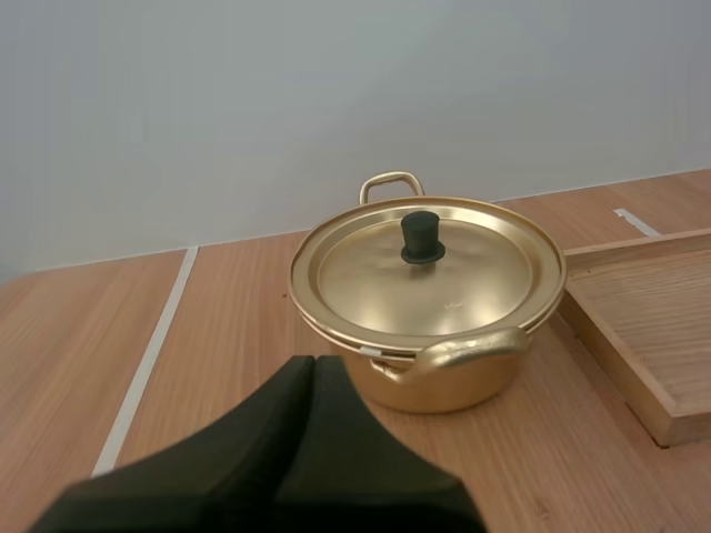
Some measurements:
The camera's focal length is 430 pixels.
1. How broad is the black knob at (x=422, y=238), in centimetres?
Probably around 2.1 centimetres.
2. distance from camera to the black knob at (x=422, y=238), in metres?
Depth: 0.257 metres.
